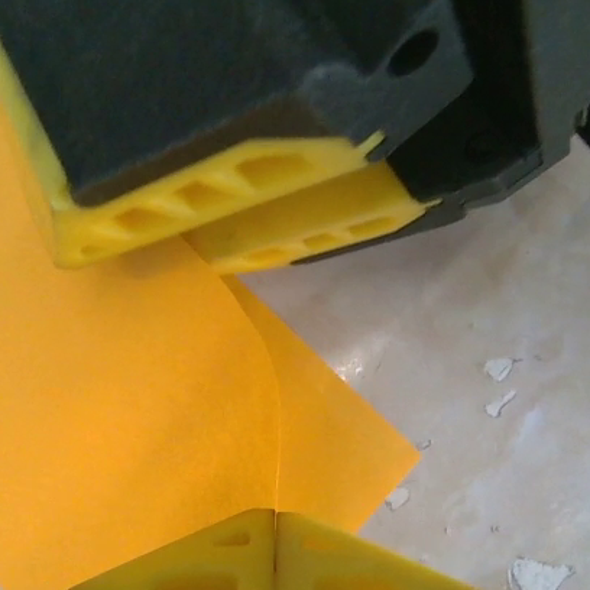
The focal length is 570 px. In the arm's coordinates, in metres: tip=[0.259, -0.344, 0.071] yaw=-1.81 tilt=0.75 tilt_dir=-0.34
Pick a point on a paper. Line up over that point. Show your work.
Paper: pixel (80, 417)
Spot straight below the gripper: (254, 529)
Error right in the picture ≈ -0.047 m
Error up in the picture ≈ 0.027 m
Picture right, in the arm's axes = (cos(yaw), sin(yaw)) = (cos(-1.81), sin(-1.81)) = (-0.237, -0.972)
Picture up, in the arm's axes = (-sin(yaw), cos(yaw)) = (0.972, -0.237)
Move = error right × picture right + error up × picture up = -0.047 × (-0.237, -0.972) + 0.027 × (0.972, -0.237) = (0.037, 0.039) m
Goal = tip + move = (0.259, -0.344) + (0.037, 0.039) = (0.296, -0.305) m
Length of the move = √(0.037² + 0.039²) = 0.054 m
Lined up already (within 0.02 m)? 0.054 ≥ 0.02, so no
